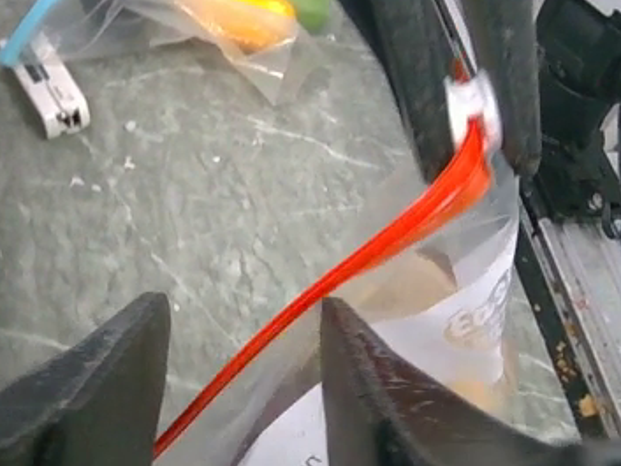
closer to camera (pixel x=451, y=206 vs pixel x=570, y=23) ... pixel x=451, y=206
range to pixel x=511, y=378 (cm) ... 46.7
nearest to cam (pixel x=352, y=442|pixel x=576, y=259) ... pixel x=352, y=442
spatial distance pixel x=511, y=378 to pixel x=451, y=206 (cm) ... 36.6
distance from camera to pixel x=169, y=296 (cm) ... 46.5
pixel x=584, y=97 depth estimate (cm) ... 53.0
